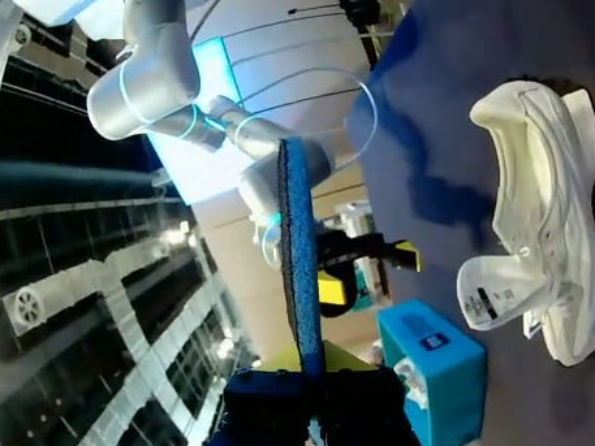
Between point (285,333) and the insole seen at (300,243), which is at greater depth? Tell me briefly.
Point (285,333), it's more distant.
In this picture, how far from the camera is point (119,172), in meters? Roughly is fine. Tell me briefly.
Estimated at 4.4 m.
how far away is point (132,99) from the camera in this shot
Give it in meters. Roughly is fine. Tell me briefly.
Close to 0.3 m.
How much distance separates the camera from point (237,347), in meters? Roughly is fine. Tell me briefly.
Estimated at 6.2 m.
How far is the insole seen at (300,243) located from point (119,172), in meters? Roughly is fine. Tell me briefly.
Close to 5.6 m.
How much distance separates the camera from point (134,250), in meters? Roughly is fine. Tell me briefly.
4.5 m or so.
Can you tell how far point (91,330) is from the camera, in meters? Roughly is fine. Tell me briefly.
3.0 m or so.
